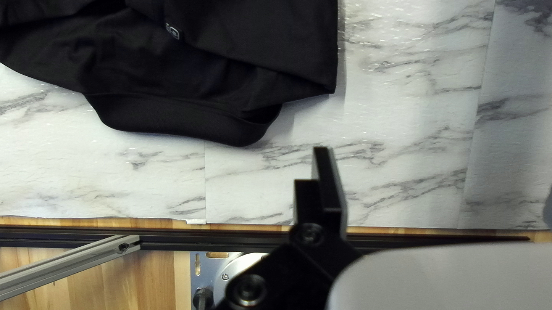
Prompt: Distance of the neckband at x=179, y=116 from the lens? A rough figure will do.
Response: 42 centimetres

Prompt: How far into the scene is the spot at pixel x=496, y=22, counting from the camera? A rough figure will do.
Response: 42 centimetres

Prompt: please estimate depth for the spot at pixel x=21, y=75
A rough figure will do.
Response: 43 centimetres

